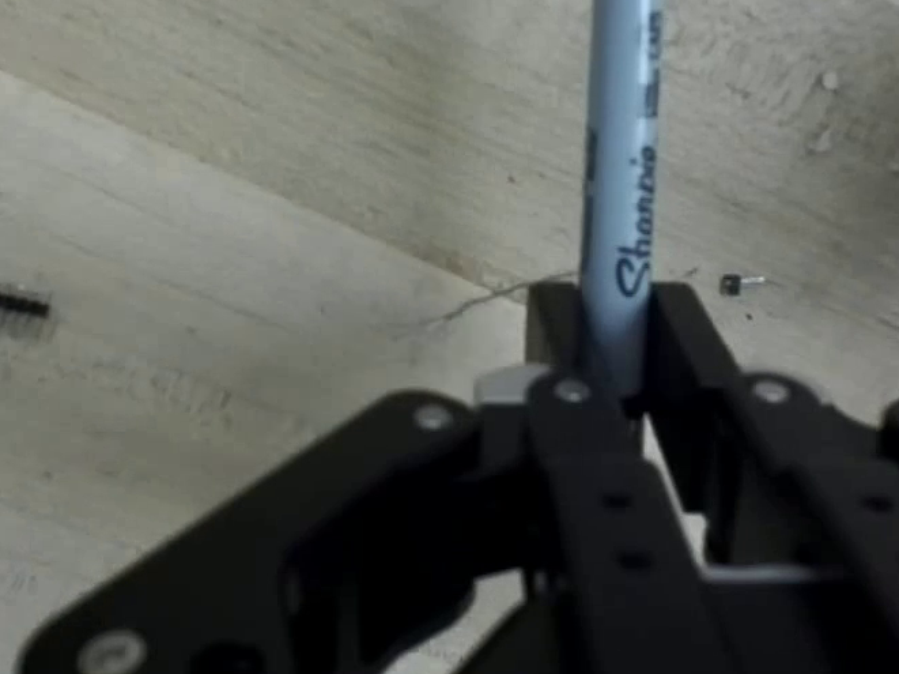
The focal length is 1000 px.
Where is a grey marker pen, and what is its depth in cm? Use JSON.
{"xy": [623, 119], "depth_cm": 15.6}
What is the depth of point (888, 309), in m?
0.23
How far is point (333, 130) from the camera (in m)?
0.21
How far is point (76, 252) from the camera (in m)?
0.21
